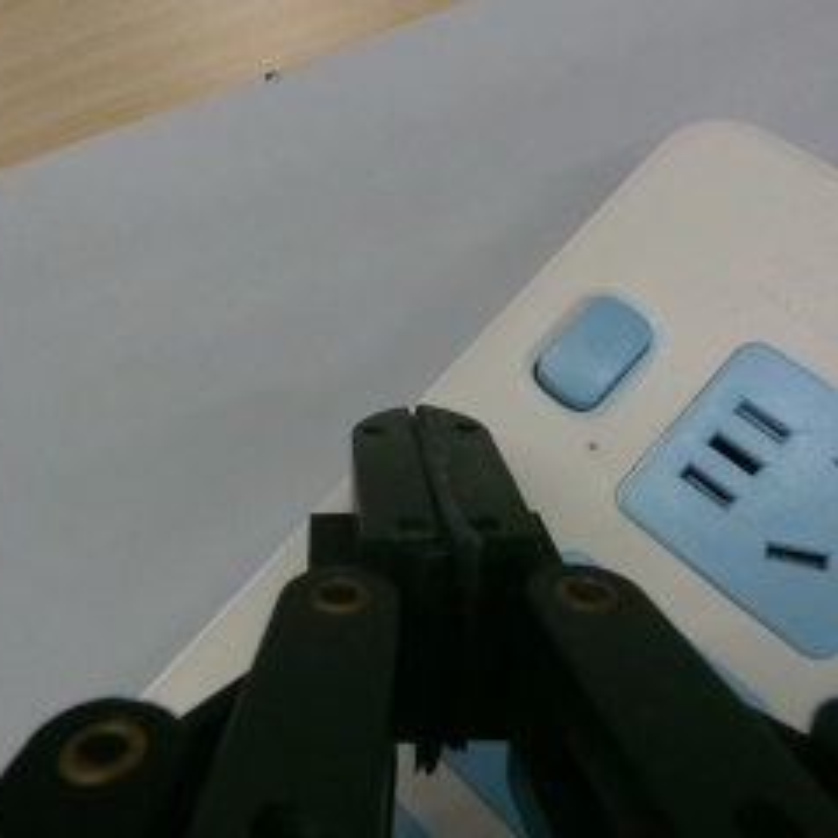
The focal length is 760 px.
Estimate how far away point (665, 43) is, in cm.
17.1
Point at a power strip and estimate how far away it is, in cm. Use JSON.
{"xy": [832, 350], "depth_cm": 11.0}
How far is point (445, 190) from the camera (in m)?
0.17
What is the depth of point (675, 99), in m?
0.17
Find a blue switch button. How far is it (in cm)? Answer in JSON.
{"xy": [595, 350], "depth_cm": 11.4}
